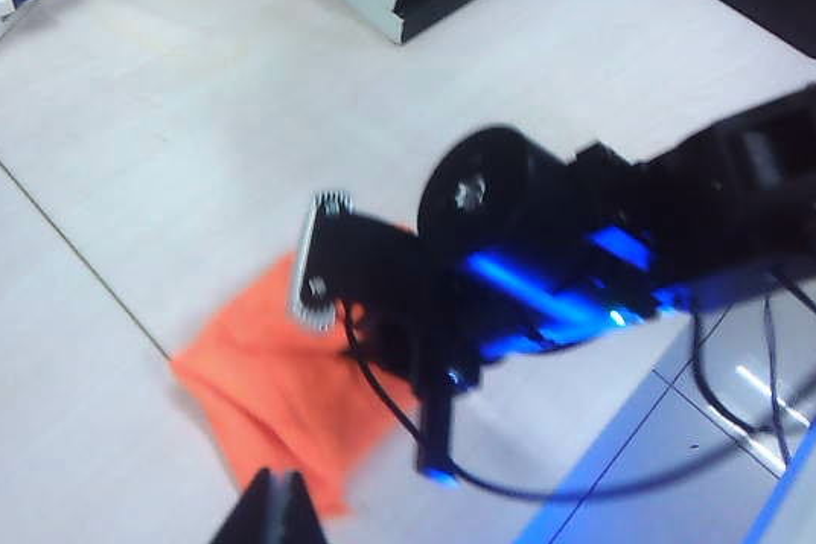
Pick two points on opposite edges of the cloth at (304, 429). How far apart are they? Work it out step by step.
Actual span ≈ 14.0 cm
Opposite edges: (231, 304), (345, 499)
Apparent span = √((345 − 231)² + (499 − 304)²) = 226 px
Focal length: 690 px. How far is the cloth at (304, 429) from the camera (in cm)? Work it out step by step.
Depth = focal length × actual span / apparent span = 690 × 14.0 / 226 = 42.7 cm
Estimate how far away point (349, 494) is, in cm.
41.0
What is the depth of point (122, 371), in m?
0.433
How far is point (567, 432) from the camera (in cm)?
44.5
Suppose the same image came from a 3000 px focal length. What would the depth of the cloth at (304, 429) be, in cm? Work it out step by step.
Depth = focal length × actual span / apparent span = 3000 × 14.0 / 226 = 185.8 cm
